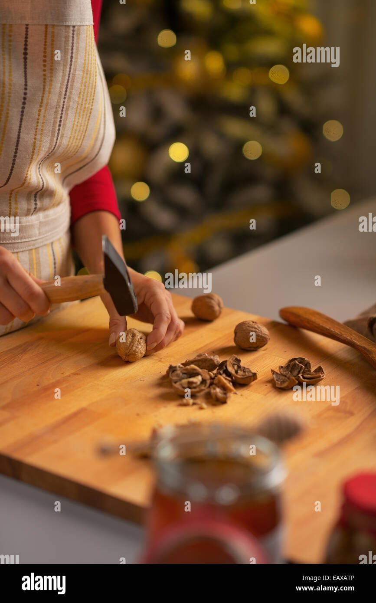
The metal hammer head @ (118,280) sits 42.4 inches from the camera.
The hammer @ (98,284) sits 44.5 inches from the camera.
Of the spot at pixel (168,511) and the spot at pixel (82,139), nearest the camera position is the spot at pixel (168,511).
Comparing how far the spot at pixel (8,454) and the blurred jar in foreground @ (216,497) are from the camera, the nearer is the blurred jar in foreground @ (216,497).
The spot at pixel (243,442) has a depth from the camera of 28.7 inches.
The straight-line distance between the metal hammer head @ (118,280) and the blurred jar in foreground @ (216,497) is 16.9 inches.
